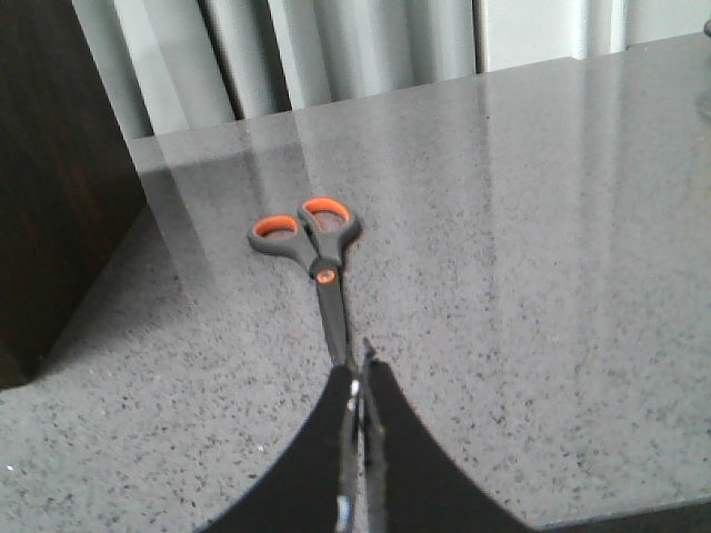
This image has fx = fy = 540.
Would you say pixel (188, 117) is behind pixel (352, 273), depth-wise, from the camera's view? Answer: Yep
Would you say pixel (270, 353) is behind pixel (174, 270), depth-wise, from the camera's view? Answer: Nope
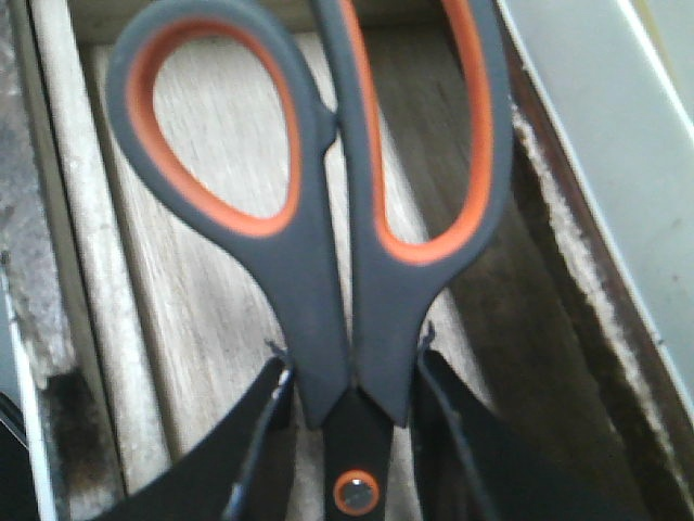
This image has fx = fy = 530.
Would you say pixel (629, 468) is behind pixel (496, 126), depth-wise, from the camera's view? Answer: Yep
